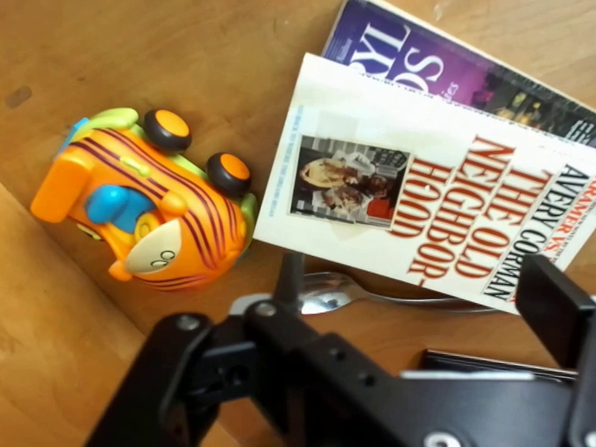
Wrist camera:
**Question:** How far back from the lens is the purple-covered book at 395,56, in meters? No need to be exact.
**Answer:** Looks like 0.22 m.

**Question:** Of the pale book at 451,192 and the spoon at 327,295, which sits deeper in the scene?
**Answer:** The spoon, I'd say.

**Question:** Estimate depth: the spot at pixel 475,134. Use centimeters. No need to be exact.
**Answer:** That's 22 cm.

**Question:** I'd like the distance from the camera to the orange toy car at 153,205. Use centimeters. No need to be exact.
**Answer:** Looks like 26 cm.

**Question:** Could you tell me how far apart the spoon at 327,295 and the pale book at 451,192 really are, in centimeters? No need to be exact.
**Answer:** It comes to 13 cm.

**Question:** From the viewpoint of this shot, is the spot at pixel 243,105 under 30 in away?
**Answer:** Yes

